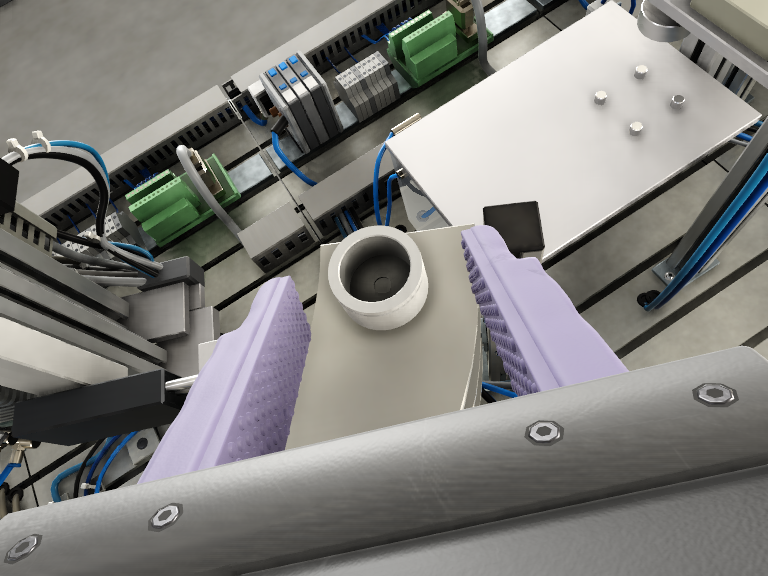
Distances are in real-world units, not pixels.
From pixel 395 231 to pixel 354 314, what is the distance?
0.128 feet

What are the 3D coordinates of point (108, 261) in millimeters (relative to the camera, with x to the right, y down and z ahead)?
(-234, -22, 456)

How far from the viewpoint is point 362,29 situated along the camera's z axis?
62.0 cm

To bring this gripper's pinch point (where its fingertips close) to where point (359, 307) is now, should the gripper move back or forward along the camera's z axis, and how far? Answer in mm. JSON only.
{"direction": "forward", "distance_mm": 30}

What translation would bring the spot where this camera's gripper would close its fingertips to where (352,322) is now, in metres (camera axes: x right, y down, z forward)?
(-0.014, 0.017, 0.053)

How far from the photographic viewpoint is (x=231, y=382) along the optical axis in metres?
0.123

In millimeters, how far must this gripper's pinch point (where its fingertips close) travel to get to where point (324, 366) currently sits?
64

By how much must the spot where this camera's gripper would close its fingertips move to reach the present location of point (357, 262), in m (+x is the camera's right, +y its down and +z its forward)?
(-0.012, -0.010, 0.055)

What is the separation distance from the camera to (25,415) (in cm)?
32.8

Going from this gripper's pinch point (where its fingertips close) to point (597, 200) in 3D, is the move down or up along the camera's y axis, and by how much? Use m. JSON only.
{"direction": "up", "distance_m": 0.060}

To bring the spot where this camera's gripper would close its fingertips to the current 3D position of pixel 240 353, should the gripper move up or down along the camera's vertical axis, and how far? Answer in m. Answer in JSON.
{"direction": "down", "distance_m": 0.018}

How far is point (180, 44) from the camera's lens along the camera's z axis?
1.869 meters

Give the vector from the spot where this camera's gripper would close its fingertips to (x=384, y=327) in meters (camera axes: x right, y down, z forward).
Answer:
(0.000, 0.018, 0.045)

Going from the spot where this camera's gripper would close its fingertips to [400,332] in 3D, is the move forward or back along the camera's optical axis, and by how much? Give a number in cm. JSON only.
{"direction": "forward", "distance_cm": 4.7}

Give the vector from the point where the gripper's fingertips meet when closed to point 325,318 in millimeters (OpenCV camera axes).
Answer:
(-26, 15, 56)

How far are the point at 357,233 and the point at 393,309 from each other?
0.126ft

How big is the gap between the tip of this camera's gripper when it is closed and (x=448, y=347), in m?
0.056

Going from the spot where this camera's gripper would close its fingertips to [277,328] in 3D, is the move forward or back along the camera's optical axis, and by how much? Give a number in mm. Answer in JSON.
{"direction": "back", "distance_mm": 34}

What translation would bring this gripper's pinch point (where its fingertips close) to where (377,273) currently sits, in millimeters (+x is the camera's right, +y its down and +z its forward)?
(-3, -5, 55)

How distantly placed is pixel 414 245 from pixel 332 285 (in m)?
0.038
